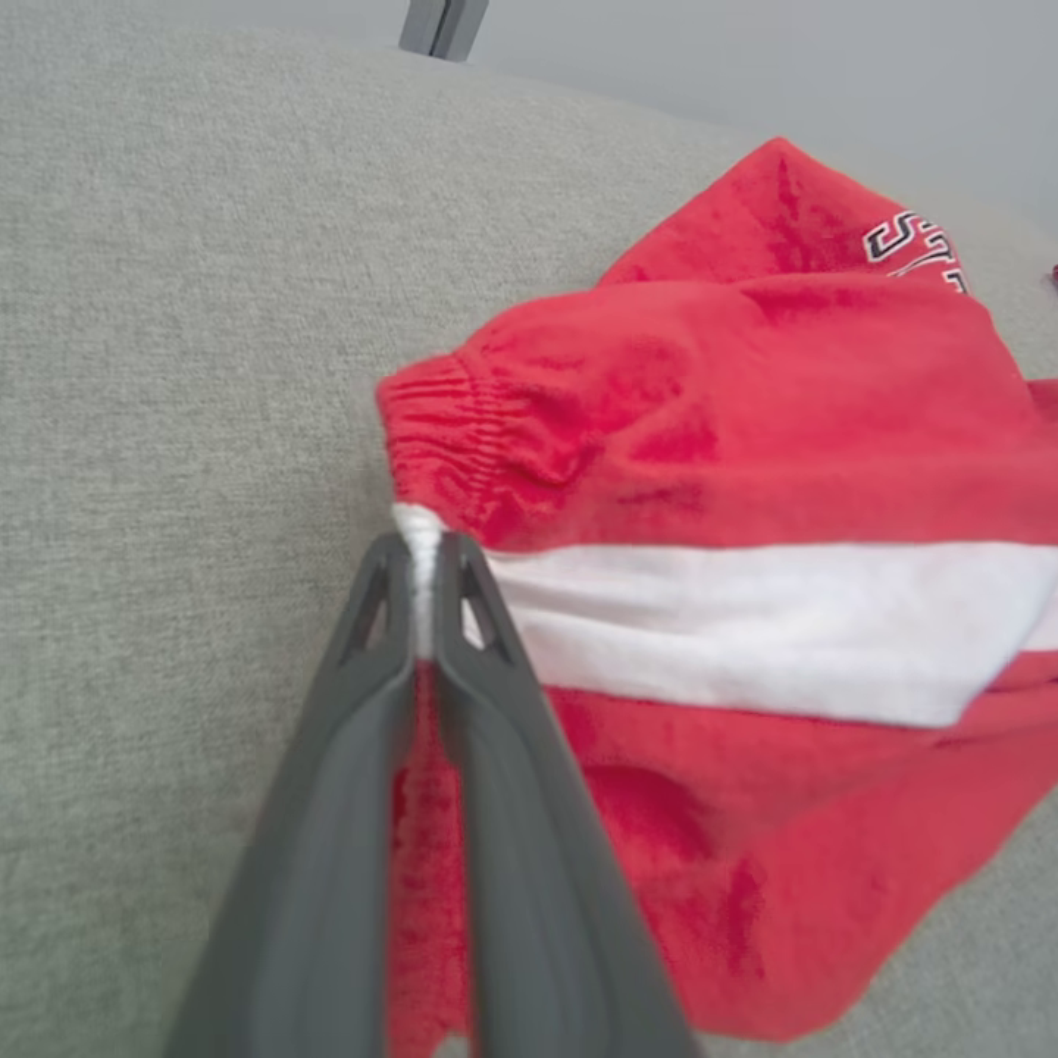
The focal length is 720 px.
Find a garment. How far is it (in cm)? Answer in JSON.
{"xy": [851, 545], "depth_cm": 12.5}
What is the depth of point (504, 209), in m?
0.25
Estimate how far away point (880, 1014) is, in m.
0.14
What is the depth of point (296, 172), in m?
0.22
